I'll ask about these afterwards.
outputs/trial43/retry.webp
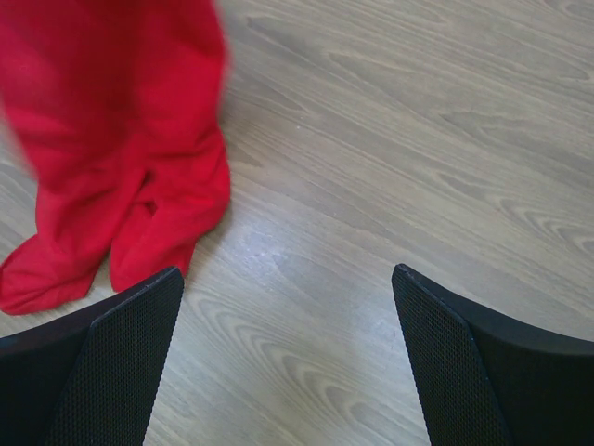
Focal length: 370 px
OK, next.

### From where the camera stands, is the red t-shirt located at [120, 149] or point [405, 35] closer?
red t-shirt located at [120, 149]

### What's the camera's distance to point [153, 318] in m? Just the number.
0.121

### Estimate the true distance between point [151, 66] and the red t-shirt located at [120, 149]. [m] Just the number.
0.076

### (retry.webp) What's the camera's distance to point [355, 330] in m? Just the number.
0.298

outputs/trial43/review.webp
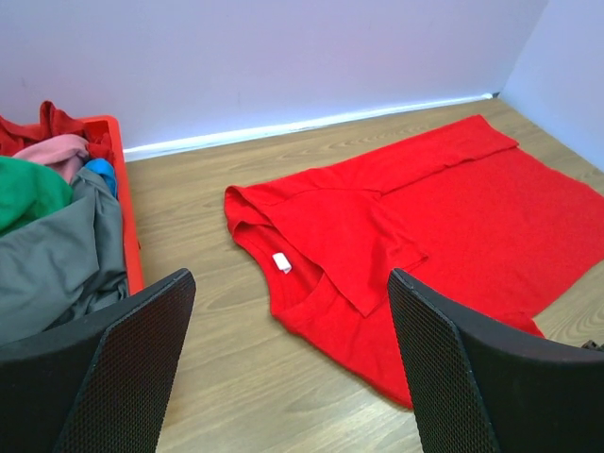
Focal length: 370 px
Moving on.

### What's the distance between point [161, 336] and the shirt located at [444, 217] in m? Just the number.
0.542

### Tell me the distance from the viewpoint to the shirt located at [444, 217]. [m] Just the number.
0.585

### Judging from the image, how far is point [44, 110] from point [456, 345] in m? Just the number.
0.514

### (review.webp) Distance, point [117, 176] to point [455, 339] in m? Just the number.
0.478

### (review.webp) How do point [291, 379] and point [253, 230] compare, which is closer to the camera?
point [291, 379]

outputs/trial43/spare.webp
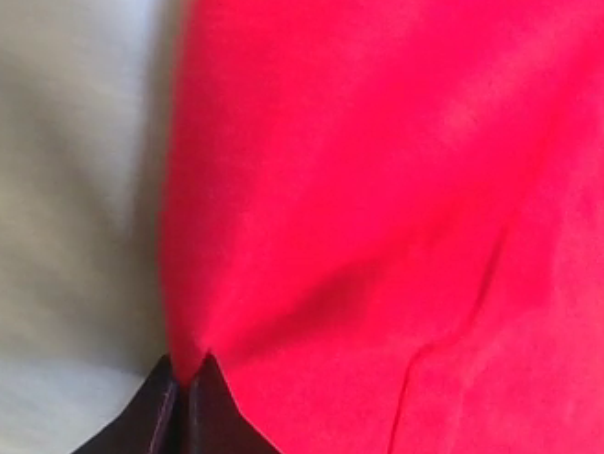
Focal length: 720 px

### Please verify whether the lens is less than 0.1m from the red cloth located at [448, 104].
no

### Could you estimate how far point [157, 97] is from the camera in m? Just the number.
0.119

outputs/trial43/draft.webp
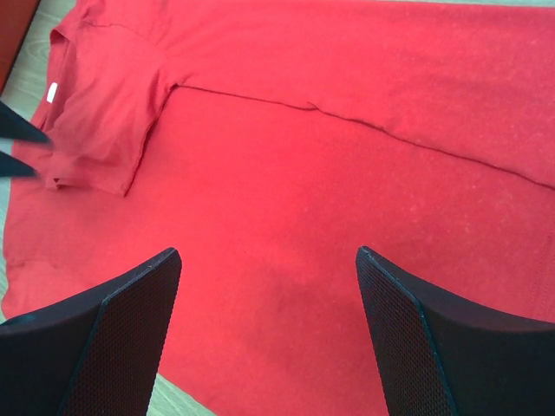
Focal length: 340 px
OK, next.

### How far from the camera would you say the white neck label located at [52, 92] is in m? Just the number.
0.440

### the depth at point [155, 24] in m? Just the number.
0.387

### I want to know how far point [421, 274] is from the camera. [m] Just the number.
0.237

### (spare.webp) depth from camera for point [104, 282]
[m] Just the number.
0.133

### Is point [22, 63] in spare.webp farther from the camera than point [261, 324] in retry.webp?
no

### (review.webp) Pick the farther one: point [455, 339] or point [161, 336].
point [161, 336]

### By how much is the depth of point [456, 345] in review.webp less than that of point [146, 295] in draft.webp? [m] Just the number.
0.028

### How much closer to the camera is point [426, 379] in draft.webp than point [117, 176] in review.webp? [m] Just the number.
0.386

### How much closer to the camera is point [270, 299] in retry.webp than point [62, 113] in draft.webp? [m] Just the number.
0.120

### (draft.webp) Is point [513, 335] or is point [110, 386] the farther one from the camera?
point [110, 386]

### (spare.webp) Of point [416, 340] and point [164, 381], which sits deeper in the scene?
point [416, 340]

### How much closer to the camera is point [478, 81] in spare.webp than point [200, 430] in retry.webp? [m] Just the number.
0.149

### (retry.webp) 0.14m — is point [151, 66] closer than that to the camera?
no

